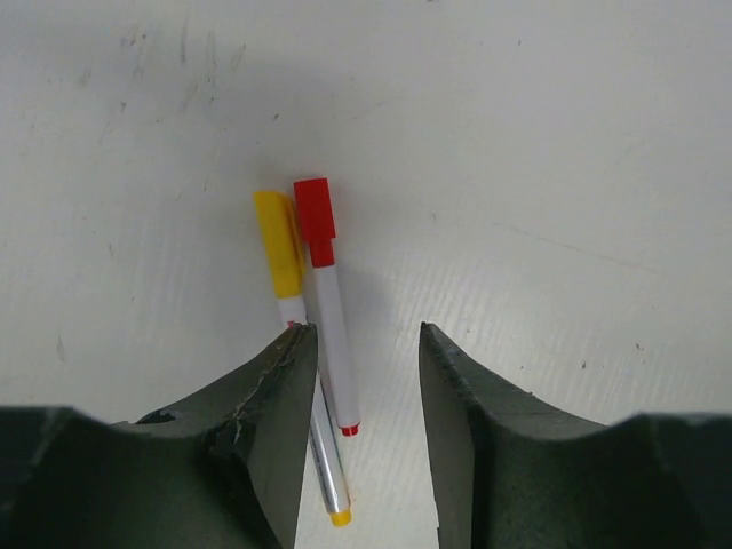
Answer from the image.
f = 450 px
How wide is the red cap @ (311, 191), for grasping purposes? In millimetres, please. Maybe 13 millimetres.
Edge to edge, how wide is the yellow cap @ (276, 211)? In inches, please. I'd put it at 0.6 inches.
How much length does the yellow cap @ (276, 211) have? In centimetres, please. It's 4.0 centimetres long.
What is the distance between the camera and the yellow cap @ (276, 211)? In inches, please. About 6.6 inches from the camera.
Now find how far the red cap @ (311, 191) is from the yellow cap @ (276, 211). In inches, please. roughly 0.6 inches
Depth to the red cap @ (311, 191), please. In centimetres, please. 16.8 centimetres, roughly.
